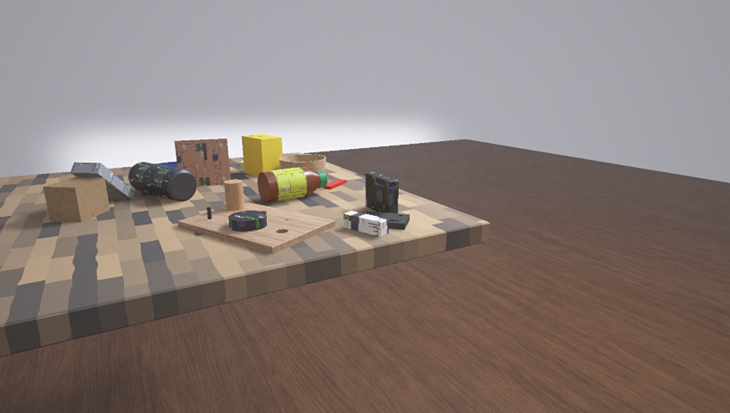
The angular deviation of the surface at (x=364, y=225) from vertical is 0 degrees.
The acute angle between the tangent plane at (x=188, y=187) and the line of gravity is 0 degrees.
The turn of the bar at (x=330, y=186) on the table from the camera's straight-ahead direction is 26 degrees.
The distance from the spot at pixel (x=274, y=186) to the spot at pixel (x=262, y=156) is 21.8 cm.
